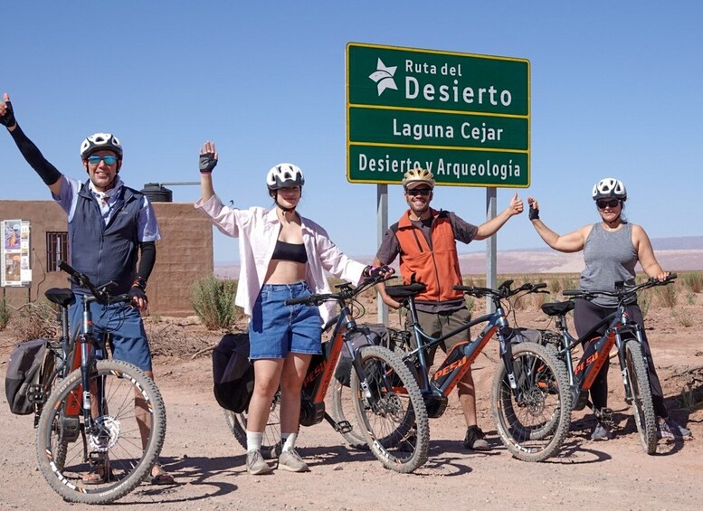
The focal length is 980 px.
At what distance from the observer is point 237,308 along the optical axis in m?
21.0

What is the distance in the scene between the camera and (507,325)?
23.1ft

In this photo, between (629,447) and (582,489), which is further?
(629,447)

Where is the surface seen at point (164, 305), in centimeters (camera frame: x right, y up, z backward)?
(-458, -122, -2391)

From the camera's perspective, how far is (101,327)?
20.0 feet

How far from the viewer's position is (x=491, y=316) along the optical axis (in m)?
7.08

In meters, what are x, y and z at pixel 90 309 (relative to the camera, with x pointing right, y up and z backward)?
(-1.64, -0.34, -6.15)

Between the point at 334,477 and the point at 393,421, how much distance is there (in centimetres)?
61

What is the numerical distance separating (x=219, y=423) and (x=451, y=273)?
117 inches

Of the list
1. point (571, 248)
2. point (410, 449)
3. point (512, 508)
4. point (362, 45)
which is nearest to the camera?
point (512, 508)

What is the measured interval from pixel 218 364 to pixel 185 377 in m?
5.64

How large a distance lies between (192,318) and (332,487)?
1758 centimetres

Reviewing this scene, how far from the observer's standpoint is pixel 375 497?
228 inches

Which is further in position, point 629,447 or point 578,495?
point 629,447

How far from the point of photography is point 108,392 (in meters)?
6.17

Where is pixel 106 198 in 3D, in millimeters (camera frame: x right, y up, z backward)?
(-1570, 365, -6266)

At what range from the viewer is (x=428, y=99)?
441 inches

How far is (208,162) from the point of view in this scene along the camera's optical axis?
643 centimetres

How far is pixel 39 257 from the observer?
79.8ft

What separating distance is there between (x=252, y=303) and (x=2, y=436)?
10.1 ft

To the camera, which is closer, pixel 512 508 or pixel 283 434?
pixel 512 508

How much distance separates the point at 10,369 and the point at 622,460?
4.30 metres

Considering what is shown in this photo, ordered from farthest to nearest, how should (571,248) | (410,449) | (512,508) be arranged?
(571,248) > (410,449) > (512,508)
